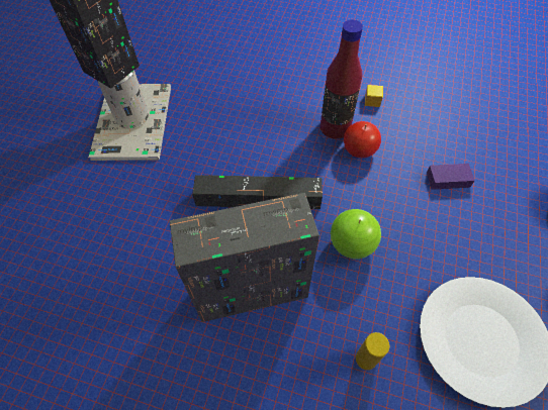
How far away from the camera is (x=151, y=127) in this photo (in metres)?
0.857

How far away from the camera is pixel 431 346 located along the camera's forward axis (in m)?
0.642

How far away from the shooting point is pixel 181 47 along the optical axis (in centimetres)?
98.9

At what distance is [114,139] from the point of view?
841mm

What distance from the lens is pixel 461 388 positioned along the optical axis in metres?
0.613

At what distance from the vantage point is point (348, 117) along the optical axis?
80.8cm

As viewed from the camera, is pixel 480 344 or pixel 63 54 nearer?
pixel 480 344

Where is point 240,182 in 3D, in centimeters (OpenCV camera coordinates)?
(-5.8, -3.9, 75.4)

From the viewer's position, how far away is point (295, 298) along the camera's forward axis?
681 mm

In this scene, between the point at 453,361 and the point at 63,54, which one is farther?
the point at 63,54

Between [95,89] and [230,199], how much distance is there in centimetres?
41.7

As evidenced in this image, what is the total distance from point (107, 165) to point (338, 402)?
1.850ft

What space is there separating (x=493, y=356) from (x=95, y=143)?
75.4 centimetres

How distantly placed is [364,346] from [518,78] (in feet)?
2.270

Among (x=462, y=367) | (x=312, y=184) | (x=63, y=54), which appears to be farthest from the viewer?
(x=63, y=54)

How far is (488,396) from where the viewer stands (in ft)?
1.998

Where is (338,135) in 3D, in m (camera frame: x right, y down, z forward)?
(0.121, -0.131, 0.845)

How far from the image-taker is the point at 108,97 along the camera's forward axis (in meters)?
0.781

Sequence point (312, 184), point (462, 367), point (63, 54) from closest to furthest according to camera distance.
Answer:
point (462, 367)
point (312, 184)
point (63, 54)

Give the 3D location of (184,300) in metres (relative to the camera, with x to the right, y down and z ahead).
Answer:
(-0.138, 0.147, 0.690)

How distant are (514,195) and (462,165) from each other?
0.101m

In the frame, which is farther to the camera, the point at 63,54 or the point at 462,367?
the point at 63,54

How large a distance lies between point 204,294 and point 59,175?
42.0 cm
